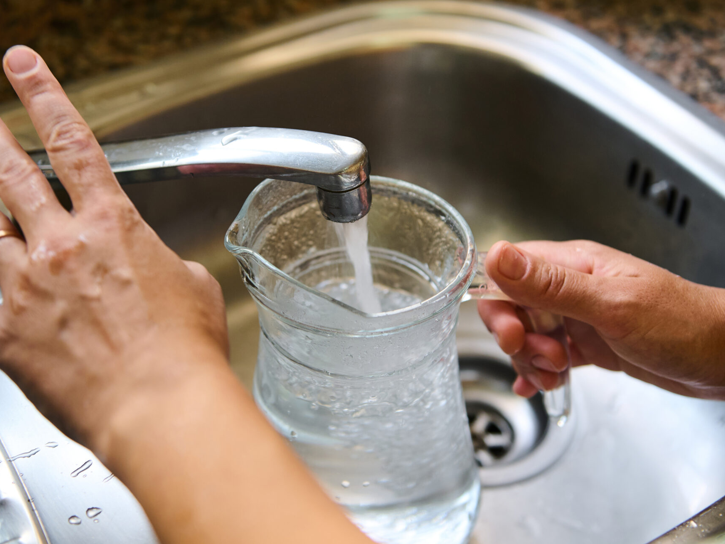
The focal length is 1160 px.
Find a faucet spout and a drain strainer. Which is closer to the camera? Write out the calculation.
Faucet spout: at (242, 159), depth ≈ 51.6 cm
Drain strainer: at (507, 419), depth ≈ 77.6 cm
Comparison: 51.6 < 77.6
Closer: faucet spout
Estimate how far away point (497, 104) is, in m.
0.848
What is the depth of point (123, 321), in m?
0.465
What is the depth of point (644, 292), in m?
0.611
